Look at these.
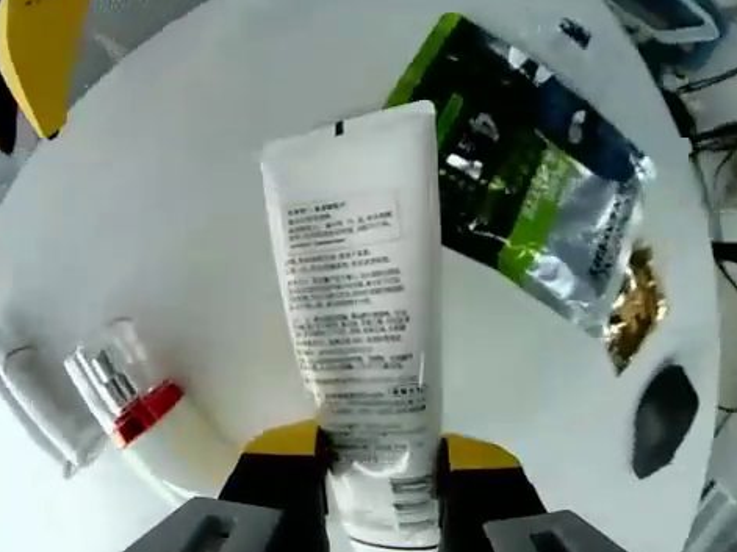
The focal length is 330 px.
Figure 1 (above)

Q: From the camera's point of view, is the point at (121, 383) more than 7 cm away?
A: Yes
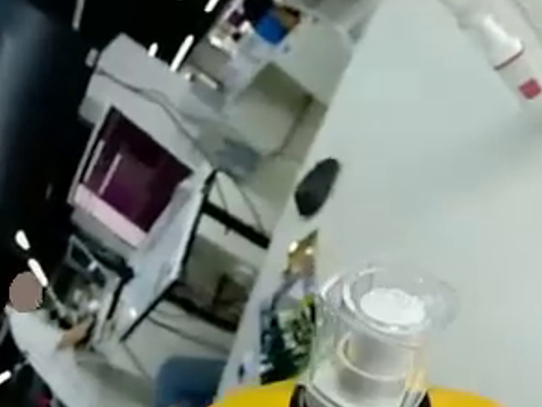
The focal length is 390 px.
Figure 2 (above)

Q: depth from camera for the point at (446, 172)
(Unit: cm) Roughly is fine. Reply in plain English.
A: Estimated at 35 cm.
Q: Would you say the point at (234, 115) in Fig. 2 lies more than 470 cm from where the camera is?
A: No
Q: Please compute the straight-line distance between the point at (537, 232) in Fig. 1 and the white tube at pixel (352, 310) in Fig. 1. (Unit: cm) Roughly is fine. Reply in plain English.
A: Roughly 11 cm in a straight line.
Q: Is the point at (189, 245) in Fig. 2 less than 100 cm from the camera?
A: Yes
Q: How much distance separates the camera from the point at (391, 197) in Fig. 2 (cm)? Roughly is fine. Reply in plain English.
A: Maybe 42 cm.
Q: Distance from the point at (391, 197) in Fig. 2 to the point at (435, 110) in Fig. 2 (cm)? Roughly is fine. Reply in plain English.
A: Somewhere around 13 cm.
